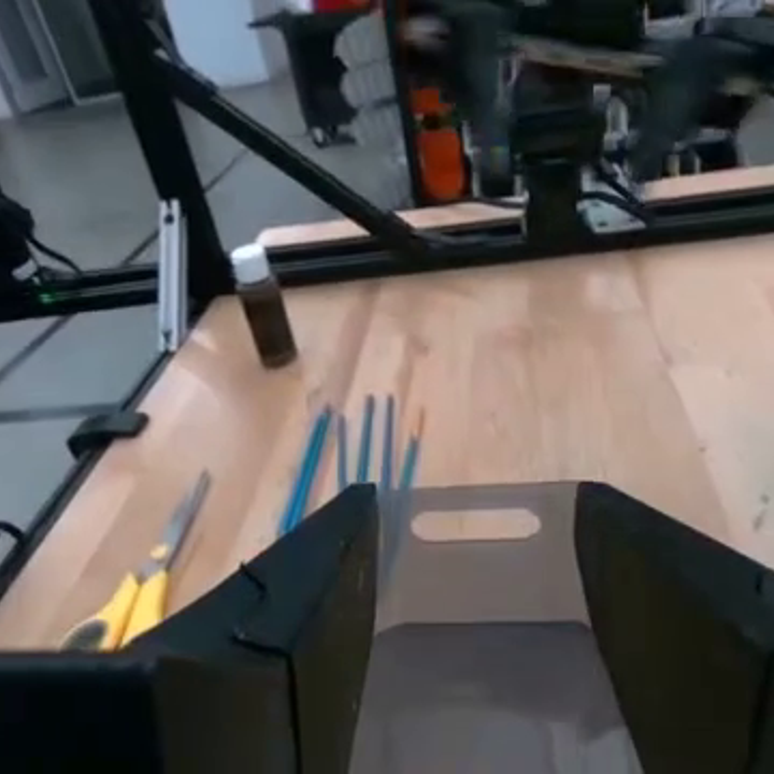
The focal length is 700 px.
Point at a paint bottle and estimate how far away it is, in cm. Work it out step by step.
Position in the image: (259, 289)
Edge pixels: (243, 246), (284, 364)
Apparent span = sqrt((284 - 243)^2 + (364 - 246)^2) = 125 px
Actual span: about 10.1 cm
Distance = focal length * actual span / apparent span = 700 * 10.1 / 125 = 56.6 cm
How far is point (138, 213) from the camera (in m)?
3.734
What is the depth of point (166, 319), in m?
0.656
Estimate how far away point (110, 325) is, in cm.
278.6
